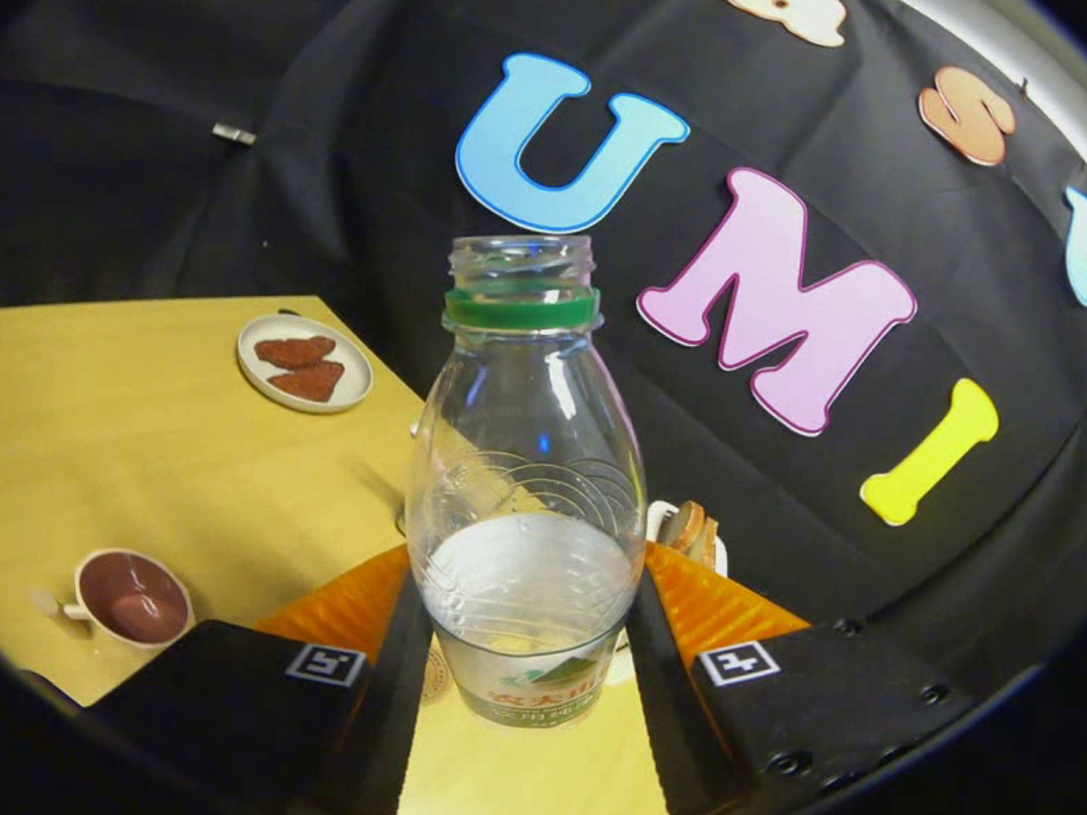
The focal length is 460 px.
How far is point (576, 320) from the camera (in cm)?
9.0
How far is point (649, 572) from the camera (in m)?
0.11
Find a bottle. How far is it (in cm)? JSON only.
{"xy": [525, 504], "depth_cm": 8.8}
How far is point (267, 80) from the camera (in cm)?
68.7
